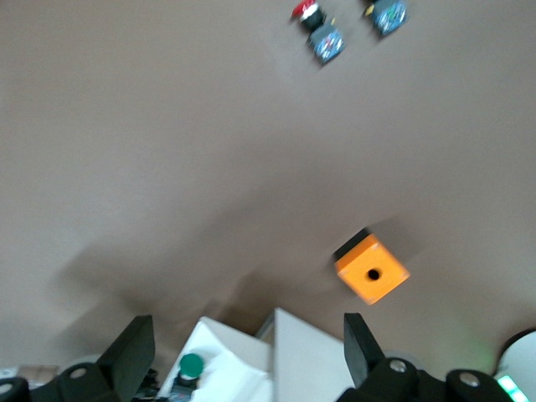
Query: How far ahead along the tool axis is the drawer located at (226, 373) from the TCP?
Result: 12.7 in.
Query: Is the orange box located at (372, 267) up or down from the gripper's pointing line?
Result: Down.
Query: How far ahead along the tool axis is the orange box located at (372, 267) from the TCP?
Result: 12.0 in.
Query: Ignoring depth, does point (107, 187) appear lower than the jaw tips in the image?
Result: No.
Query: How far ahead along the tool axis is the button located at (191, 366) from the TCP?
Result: 12.2 in.
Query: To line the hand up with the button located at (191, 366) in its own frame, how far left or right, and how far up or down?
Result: Left 4.2 in / down 9.1 in.
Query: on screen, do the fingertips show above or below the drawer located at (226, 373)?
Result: Above.
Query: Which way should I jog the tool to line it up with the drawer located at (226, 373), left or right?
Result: Left.
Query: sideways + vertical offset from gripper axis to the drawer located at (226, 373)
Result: Left 2.2 in / down 9.9 in.
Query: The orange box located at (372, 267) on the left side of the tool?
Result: No.
